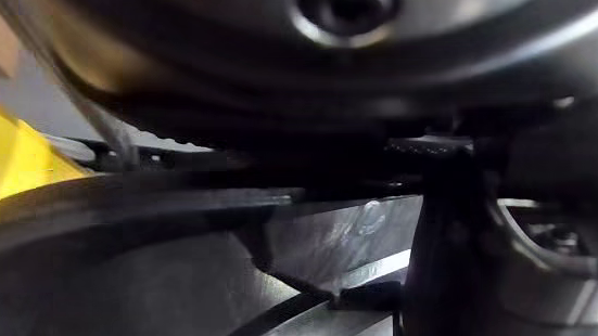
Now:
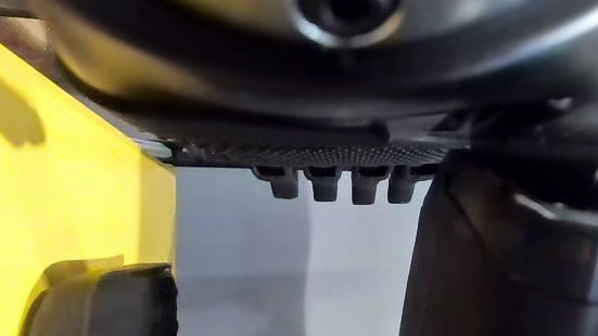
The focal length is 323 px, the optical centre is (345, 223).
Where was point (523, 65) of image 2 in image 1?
on the gripper
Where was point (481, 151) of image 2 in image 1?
on the gripper
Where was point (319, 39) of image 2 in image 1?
moved
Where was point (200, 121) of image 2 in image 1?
on the gripper
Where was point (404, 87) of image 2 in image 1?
on the gripper
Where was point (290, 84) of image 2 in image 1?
on the gripper
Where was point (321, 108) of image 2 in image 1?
on the gripper
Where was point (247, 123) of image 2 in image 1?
on the gripper
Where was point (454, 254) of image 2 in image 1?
on the gripper
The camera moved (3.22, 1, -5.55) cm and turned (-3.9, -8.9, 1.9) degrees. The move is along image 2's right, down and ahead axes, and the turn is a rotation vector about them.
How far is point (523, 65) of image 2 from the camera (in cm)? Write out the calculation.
Same point in image 1: it moves with the camera, so can't triangulate
Estimated depth ≈ 4.5 cm
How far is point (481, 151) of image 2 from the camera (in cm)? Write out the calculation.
Same point in image 1: it moves with the camera, so can't triangulate
Estimated depth ≈ 6.0 cm
